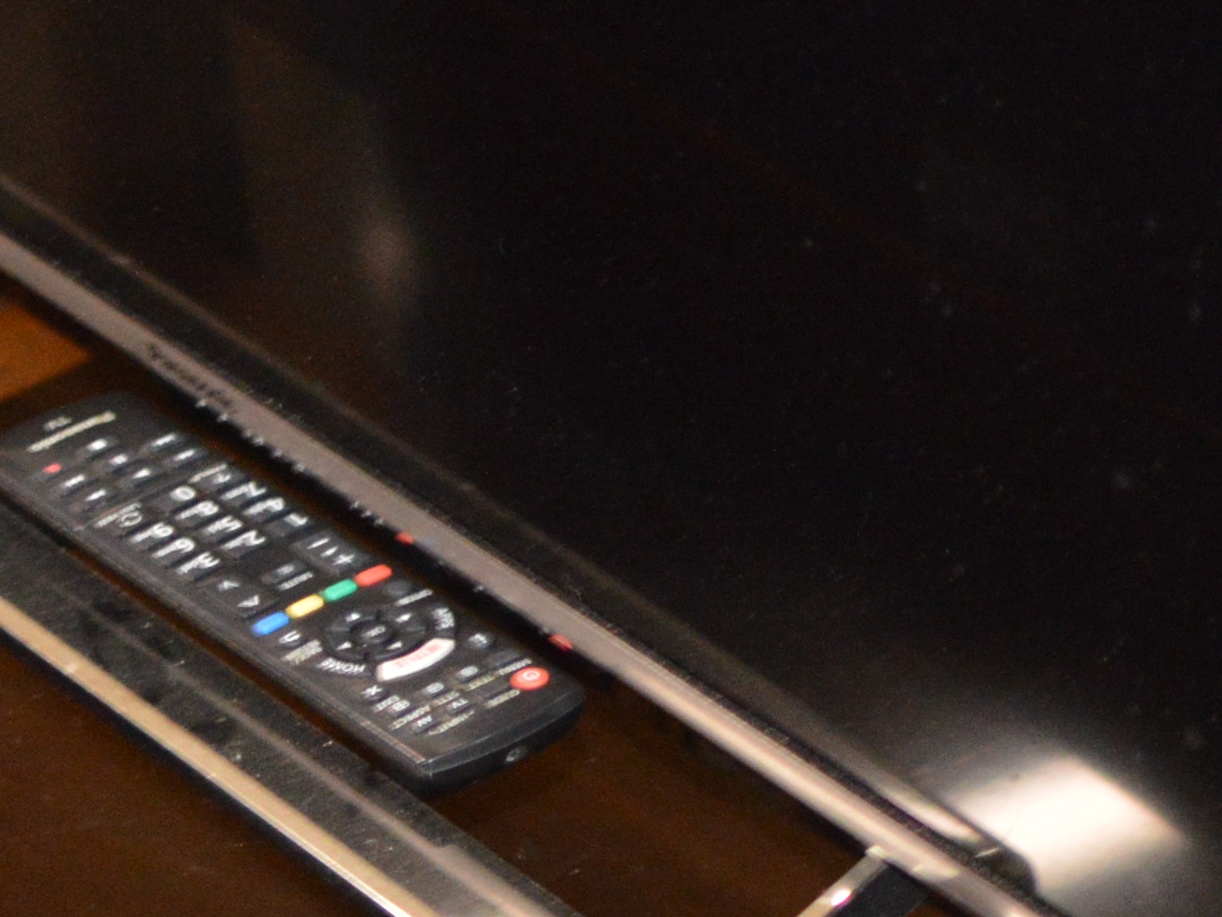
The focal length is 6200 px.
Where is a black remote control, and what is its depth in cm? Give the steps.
Location: (288, 589)
Opposite edges: (17, 426), (540, 741)
Span in pixels = √((540 − 17)² + (741 − 426)²) = 611 px
Real span ≈ 19.0 cm
Distance from the camera = focal length × real span ÷ span in pixels = 6200 × 19.0 ÷ 611 = 192.8 cm
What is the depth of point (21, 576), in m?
1.97
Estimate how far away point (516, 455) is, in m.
1.82
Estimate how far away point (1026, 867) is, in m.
1.73
